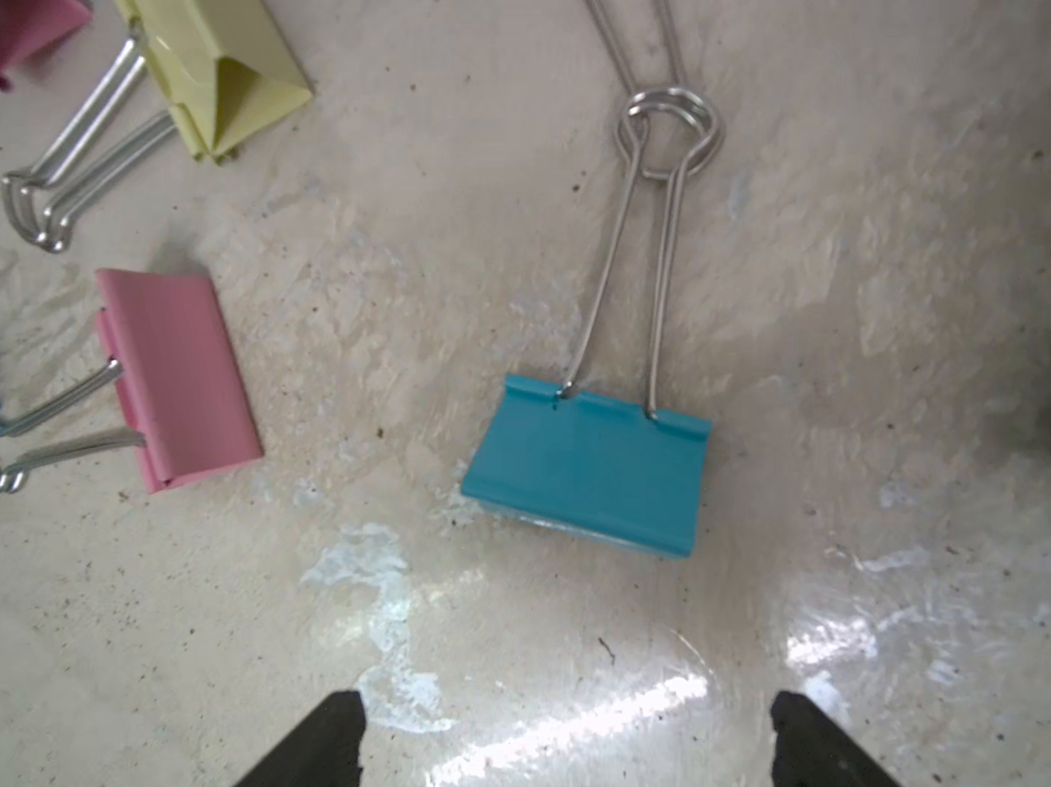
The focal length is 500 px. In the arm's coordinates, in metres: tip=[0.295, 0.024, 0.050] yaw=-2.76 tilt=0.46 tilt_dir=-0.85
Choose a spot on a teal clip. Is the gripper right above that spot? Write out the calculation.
Teal clip: at (590, 464)
Going straight down, the gripper lands at: (593, 641)
Gap right in the picture ≈ 0.001 m
Gap up in the picture ≈ 0.046 m
Picture right, in the arm's axes = (cos(yaw), sin(yaw)) = (cos(-2.76), sin(-2.76)) = (-0.928, -0.372)
Picture up, in the arm's axes = (-sin(yaw), cos(yaw)) = (0.372, -0.928)
Move = gap right * picture right + gap up * picture up = 0.001 * (-0.928, -0.372) + 0.046 * (0.372, -0.928) = (0.016, -0.043) m
Target = tip + move = (0.295, 0.024) + (0.016, -0.043) = (0.311, -0.019) m
Distance to move = sqrt(0.016^2 + (-0.043)^2) = 0.046 m
Lined up (within 0.02 m)? 0.046 >= 0.02, so no
